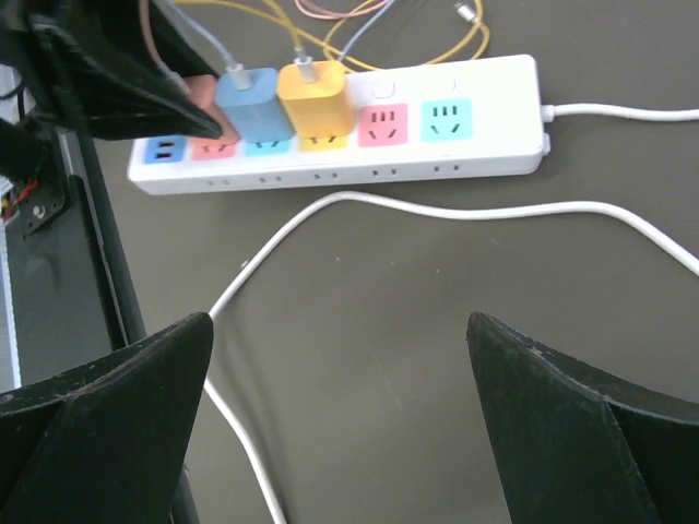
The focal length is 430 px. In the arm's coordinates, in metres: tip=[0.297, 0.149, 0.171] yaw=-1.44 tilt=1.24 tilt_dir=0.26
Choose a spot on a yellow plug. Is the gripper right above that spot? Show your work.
Yellow plug: pixel (319, 108)
Going straight down, the gripper lands at: (424, 368)
Offset right in the picture ~ -0.040 m
Offset up in the picture ~ 0.151 m
Picture right, in the arm's axes = (cos(yaw), sin(yaw)) = (cos(-1.44), sin(-1.44)) = (0.130, -0.991)
Picture up, in the arm's axes = (-sin(yaw), cos(yaw)) = (0.991, 0.130)
Move = offset right * picture right + offset up * picture up = -0.040 * (0.130, -0.991) + 0.151 * (0.991, 0.130) = (0.144, 0.059) m
New position = tip + move = (0.297, 0.149) + (0.144, 0.059) = (0.441, 0.208) m
Distance to move = sqrt(0.144**2 + 0.059**2) = 0.156 m
Lined up (within 0.02 m)? 0.156 >= 0.02, so no
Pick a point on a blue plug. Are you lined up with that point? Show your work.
Blue plug: pixel (253, 109)
Going straight down, the gripper lands at: (424, 368)
Offset right in the picture ~ -0.081 m
Offset up in the picture ~ 0.154 m
Picture right, in the arm's axes = (cos(yaw), sin(yaw)) = (cos(-1.44), sin(-1.44)) = (0.130, -0.991)
Picture up, in the arm's axes = (-sin(yaw), cos(yaw)) = (0.991, 0.130)
Move = offset right * picture right + offset up * picture up = -0.081 * (0.130, -0.991) + 0.154 * (0.991, 0.130) = (0.142, 0.100) m
New position = tip + move = (0.297, 0.149) + (0.142, 0.100) = (0.439, 0.249) m
Distance to move = sqrt(0.142**2 + 0.100**2) = 0.174 m
Lined up (within 0.02 m)? 0.174 >= 0.02, so no
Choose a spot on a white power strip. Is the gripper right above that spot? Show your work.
White power strip: pixel (457, 119)
Going straight down, the gripper lands at: (424, 368)
Offset right in the picture ~ 0.040 m
Offset up in the picture ~ 0.154 m
Picture right, in the arm's axes = (cos(yaw), sin(yaw)) = (cos(-1.44), sin(-1.44)) = (0.130, -0.991)
Picture up, in the arm's axes = (-sin(yaw), cos(yaw)) = (0.991, 0.130)
Move = offset right * picture right + offset up * picture up = 0.040 * (0.130, -0.991) + 0.154 * (0.991, 0.130) = (0.158, -0.020) m
New position = tip + move = (0.297, 0.149) + (0.158, -0.020) = (0.455, 0.129) m
Distance to move = sqrt(0.158**2 + (-0.020)**2) = 0.159 m
Lined up (within 0.02 m)? 0.159 >= 0.02, so no
